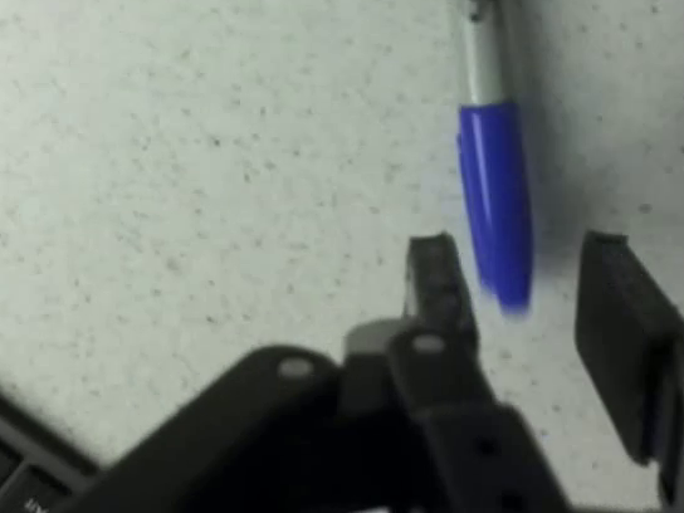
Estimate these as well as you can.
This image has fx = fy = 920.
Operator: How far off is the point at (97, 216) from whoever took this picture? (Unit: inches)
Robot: 9.5
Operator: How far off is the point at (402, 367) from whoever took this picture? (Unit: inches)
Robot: 4.9
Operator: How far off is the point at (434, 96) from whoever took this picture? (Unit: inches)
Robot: 8.3
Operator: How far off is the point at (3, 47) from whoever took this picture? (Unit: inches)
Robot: 8.9
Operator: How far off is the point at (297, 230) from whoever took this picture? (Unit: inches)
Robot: 9.2
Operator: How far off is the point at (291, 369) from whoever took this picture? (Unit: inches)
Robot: 4.7
